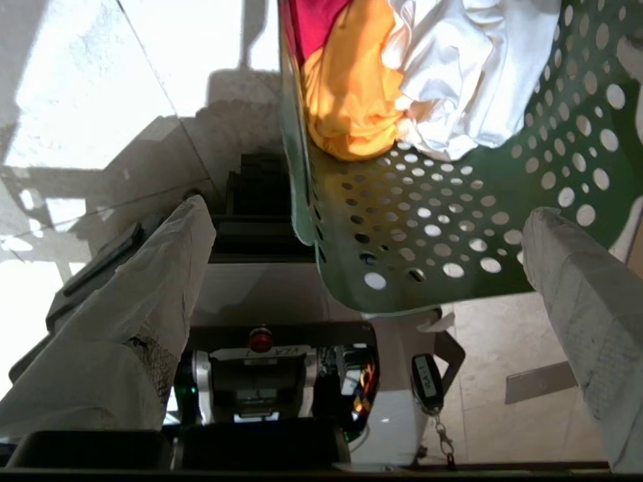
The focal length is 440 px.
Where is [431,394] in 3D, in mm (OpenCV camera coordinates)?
(116, 162, 457)

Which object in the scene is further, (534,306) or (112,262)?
(534,306)

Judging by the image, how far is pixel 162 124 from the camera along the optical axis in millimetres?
617

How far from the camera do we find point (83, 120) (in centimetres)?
59.5

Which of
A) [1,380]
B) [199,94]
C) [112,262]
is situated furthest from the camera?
[1,380]

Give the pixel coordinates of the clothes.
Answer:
(362, 88)

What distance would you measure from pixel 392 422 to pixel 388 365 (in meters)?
0.131

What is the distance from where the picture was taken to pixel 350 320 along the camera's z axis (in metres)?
0.518

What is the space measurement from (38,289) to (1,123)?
31.3 centimetres

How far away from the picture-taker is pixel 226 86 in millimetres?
595

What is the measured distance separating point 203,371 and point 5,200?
15.33 inches

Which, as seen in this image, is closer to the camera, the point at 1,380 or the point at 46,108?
the point at 46,108

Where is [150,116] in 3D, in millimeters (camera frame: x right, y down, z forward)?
(-235, -172, 606)

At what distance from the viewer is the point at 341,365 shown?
68.9 centimetres

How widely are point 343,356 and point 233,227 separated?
0.306 meters

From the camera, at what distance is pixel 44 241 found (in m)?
0.709

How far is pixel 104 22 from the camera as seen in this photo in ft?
1.716

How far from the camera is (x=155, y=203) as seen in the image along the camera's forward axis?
0.696 metres
